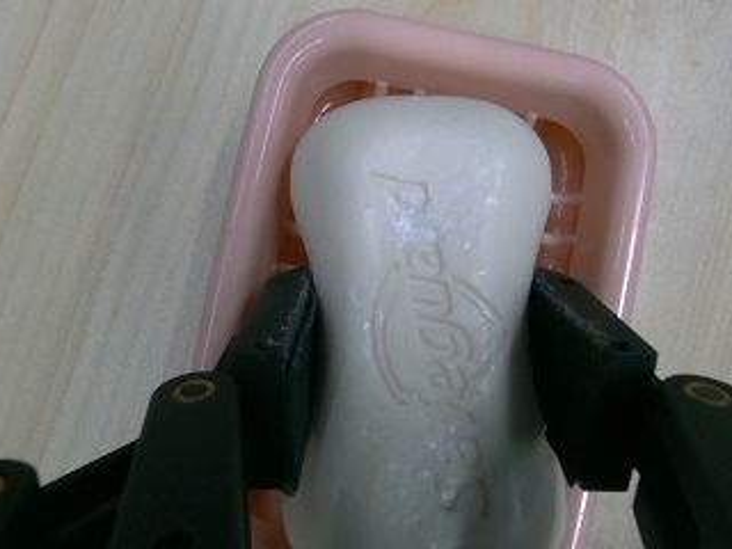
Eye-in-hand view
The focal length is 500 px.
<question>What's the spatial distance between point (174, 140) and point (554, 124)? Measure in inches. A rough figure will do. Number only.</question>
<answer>4</answer>
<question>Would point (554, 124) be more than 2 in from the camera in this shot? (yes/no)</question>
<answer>Yes.</answer>
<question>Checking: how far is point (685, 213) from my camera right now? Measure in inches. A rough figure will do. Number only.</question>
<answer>5</answer>
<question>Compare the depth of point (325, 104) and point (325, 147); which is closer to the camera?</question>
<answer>point (325, 147)</answer>
